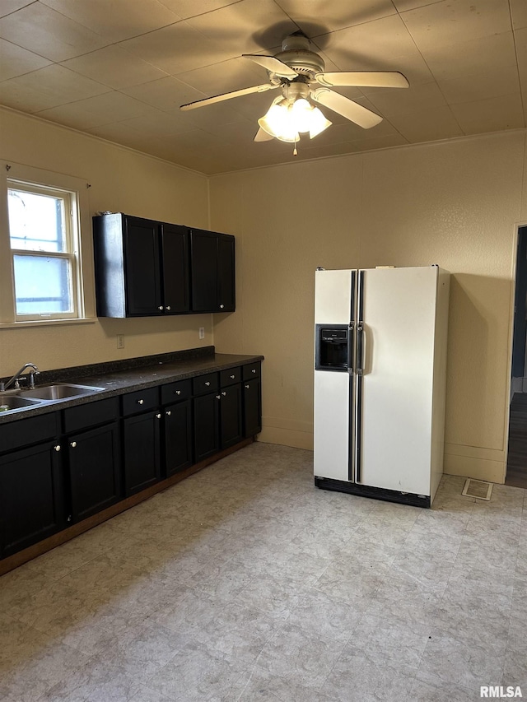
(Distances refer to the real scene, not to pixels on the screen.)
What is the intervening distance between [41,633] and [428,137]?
4083mm

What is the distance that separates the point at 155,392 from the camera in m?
3.59

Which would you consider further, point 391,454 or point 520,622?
point 391,454

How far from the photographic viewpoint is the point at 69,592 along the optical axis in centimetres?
252

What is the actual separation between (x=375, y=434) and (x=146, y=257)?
7.30 feet

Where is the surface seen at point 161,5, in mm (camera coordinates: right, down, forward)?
(-426, -1450, 2049)

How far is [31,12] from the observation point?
2.11m

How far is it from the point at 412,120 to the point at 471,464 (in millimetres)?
2713

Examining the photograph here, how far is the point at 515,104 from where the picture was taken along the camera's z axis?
10.3 ft

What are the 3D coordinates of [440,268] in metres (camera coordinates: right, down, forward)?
(1.29, -0.60, 3.55)

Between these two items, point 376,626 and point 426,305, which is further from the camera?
point 426,305

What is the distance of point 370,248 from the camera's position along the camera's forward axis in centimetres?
432

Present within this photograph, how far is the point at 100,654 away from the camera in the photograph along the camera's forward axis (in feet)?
6.86

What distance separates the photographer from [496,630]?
223 centimetres

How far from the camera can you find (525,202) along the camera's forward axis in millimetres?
3656

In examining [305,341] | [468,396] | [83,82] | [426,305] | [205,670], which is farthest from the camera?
[305,341]

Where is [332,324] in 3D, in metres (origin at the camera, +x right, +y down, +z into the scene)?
(0.52, -0.20, 3.66)

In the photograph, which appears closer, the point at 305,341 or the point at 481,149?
the point at 481,149

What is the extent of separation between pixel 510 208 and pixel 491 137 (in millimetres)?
566

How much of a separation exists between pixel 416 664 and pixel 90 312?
10.2 ft

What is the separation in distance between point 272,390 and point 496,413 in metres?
2.07

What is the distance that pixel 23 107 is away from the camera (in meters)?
3.16

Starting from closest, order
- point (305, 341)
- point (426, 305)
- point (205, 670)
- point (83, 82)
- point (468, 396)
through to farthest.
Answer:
point (205, 670)
point (83, 82)
point (426, 305)
point (468, 396)
point (305, 341)
